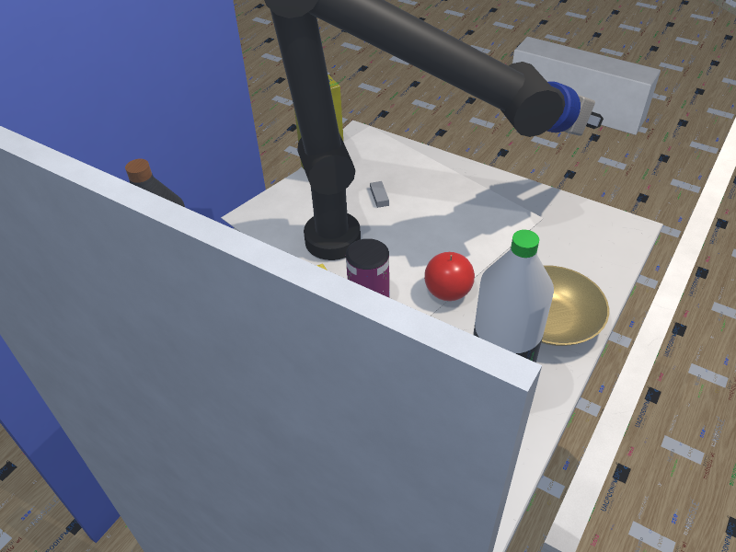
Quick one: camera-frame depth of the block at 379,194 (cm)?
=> 129.3
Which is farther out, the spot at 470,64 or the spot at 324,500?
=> spot at 470,64
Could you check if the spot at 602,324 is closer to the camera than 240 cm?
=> Yes
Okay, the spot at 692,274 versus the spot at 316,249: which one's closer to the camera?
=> spot at 316,249
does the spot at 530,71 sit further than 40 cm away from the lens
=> Yes
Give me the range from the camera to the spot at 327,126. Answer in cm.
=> 102.0
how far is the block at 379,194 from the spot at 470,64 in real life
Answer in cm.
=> 39.7
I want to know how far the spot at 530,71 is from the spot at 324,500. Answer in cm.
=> 67.0
